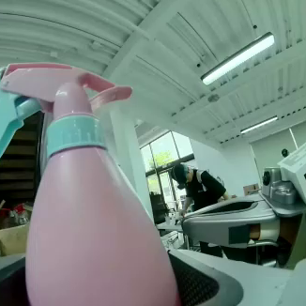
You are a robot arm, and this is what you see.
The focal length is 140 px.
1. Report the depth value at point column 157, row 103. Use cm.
275.9 centimeters
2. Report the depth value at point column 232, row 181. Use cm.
509.3 centimeters
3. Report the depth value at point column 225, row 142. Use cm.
543.9 centimeters
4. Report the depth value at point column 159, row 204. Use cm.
262.5 centimeters
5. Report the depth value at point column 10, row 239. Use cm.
53.1 centimeters
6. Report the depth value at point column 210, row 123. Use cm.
399.9 centimeters
